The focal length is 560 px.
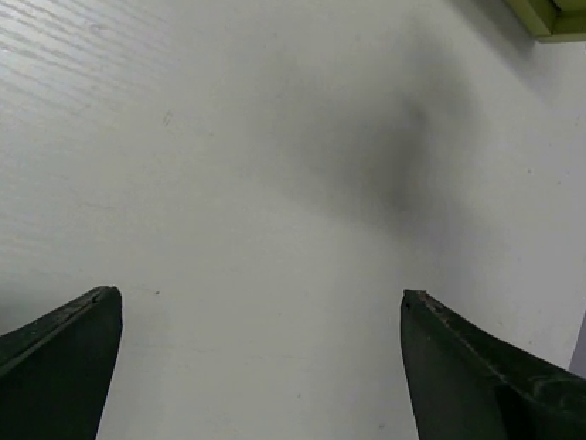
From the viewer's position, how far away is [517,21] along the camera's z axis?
1.525 ft

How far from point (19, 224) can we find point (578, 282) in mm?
646

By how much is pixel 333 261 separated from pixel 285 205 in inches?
2.30

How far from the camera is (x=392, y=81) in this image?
36.7 cm

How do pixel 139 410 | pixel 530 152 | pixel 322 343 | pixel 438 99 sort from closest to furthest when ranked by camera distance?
pixel 139 410 → pixel 322 343 → pixel 438 99 → pixel 530 152

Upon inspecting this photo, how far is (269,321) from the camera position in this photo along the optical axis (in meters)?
0.327

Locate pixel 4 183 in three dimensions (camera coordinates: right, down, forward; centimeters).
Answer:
(-11.4, -1.4, 21.5)

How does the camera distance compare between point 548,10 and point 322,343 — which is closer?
point 322,343

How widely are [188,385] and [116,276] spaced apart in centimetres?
7.8

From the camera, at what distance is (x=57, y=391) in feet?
0.345

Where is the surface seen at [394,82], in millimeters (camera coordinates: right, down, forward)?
(66, -90, 369)

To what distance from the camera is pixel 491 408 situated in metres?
0.083

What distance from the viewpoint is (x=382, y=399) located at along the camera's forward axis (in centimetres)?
42.5

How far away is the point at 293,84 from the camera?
0.310 m

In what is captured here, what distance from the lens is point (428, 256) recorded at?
0.433 metres

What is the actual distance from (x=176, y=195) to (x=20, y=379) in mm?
185

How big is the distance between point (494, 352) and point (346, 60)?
265 millimetres

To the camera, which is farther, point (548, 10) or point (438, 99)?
point (548, 10)

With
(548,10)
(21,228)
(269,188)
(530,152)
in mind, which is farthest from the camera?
(530,152)

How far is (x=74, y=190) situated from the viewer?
0.235 metres

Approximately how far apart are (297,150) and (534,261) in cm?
36.0

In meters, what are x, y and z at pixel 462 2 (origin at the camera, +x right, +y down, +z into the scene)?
(0.121, -0.156, 0.405)

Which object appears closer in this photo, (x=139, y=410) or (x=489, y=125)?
(x=139, y=410)
